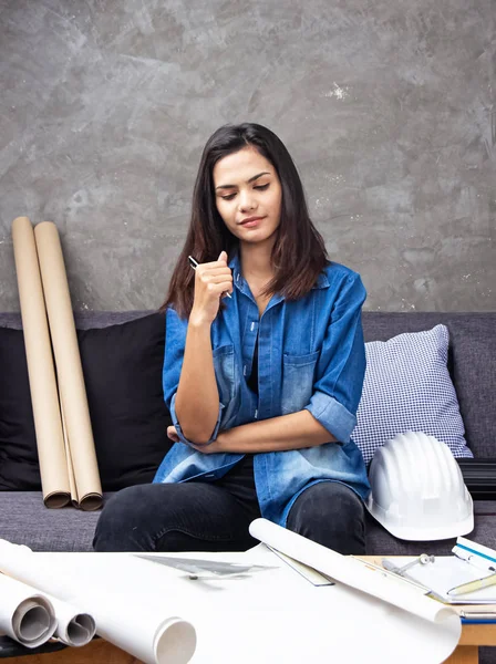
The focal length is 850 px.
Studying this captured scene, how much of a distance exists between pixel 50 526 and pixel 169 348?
1.71 ft

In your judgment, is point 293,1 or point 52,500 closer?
point 52,500

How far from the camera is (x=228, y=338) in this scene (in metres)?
1.88

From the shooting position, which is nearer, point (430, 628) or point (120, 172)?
point (430, 628)

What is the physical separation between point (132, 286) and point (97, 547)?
1411mm

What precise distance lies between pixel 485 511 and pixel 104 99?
5.90 ft

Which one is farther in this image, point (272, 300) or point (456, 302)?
point (456, 302)

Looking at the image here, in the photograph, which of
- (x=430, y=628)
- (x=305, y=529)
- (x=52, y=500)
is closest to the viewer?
(x=430, y=628)

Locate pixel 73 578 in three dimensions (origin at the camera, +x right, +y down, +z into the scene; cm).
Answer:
(-20, 29, 99)

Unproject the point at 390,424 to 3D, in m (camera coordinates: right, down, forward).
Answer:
(0.40, 0.26, 2.38)

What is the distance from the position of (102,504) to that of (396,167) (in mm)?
1436

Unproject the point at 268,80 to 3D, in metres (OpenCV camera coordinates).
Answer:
(0.07, -0.83, 2.80)

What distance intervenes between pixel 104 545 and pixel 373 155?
1.70 metres

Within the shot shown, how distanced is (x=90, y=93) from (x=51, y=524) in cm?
150

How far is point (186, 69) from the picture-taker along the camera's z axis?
2824mm

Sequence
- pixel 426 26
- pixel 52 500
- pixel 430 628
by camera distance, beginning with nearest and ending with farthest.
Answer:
pixel 430 628 < pixel 52 500 < pixel 426 26

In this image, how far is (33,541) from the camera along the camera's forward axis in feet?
6.44

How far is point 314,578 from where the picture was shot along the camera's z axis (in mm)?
1200

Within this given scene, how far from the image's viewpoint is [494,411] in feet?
7.98

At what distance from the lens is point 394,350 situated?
8.27 feet

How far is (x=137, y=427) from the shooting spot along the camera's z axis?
2416 millimetres

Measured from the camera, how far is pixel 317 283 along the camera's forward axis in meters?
1.88

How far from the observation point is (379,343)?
2549 millimetres
